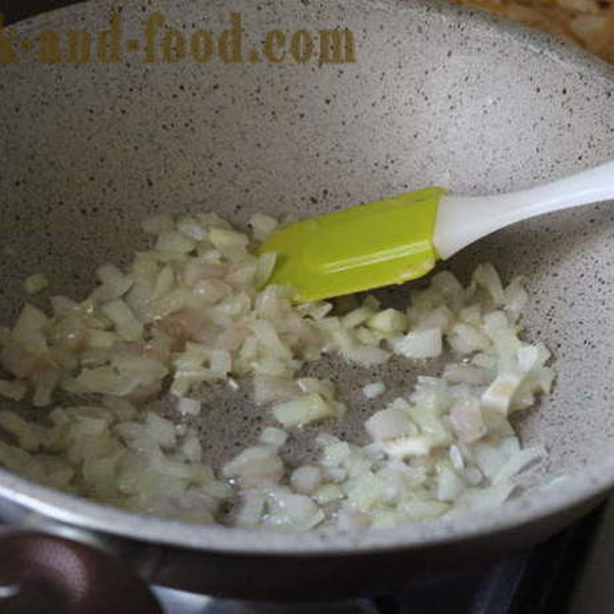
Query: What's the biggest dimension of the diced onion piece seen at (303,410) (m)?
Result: 0.018 metres.
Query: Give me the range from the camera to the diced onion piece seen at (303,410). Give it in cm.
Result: 52.6 centimetres.
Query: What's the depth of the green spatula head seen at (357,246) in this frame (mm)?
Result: 546 millimetres.
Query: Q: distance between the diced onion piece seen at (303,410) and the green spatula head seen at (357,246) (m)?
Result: 0.058 metres.
